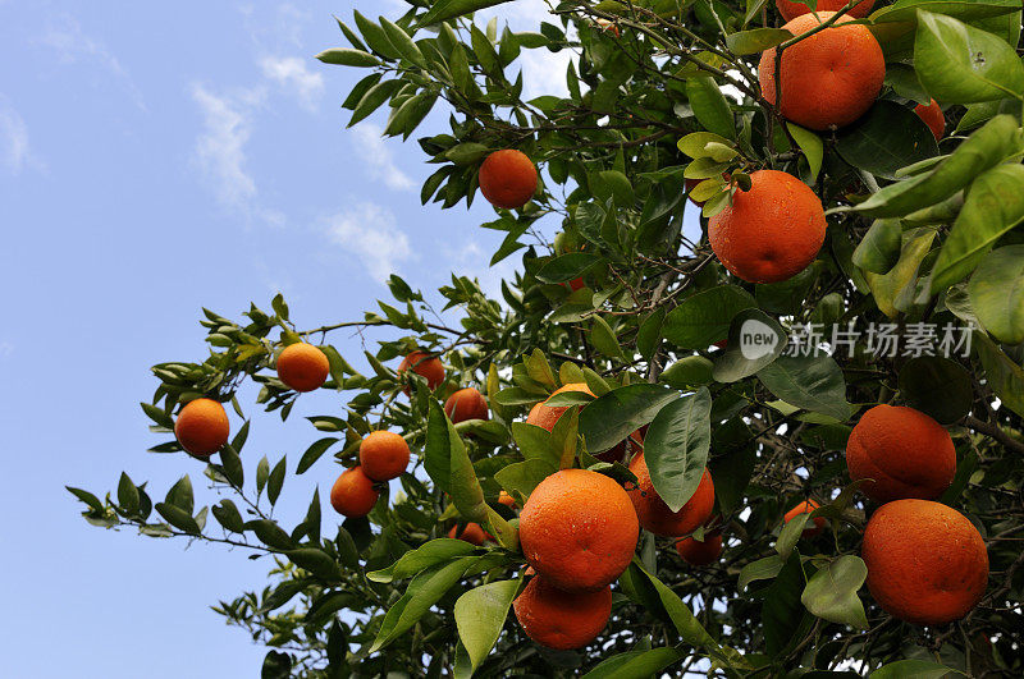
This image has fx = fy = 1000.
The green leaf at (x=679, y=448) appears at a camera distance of 0.542 meters.
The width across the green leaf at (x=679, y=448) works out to 0.035 meters.
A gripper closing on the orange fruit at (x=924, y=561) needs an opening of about 0.069 meters.
